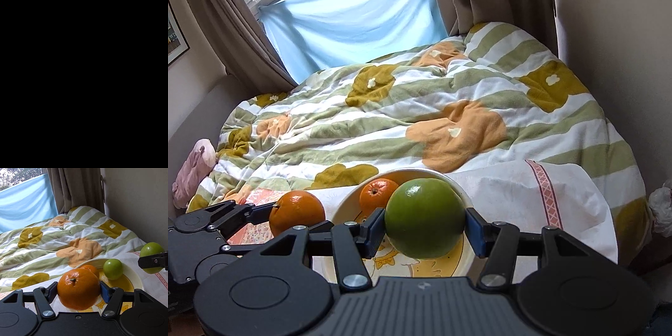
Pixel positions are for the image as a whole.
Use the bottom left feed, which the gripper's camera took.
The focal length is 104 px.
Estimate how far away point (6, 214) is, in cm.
103.0
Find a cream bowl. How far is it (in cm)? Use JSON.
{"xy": [138, 279], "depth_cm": 23.4}
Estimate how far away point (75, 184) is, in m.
0.885
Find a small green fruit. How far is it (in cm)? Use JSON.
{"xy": [113, 269], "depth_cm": 25.0}
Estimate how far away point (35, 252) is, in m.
0.688
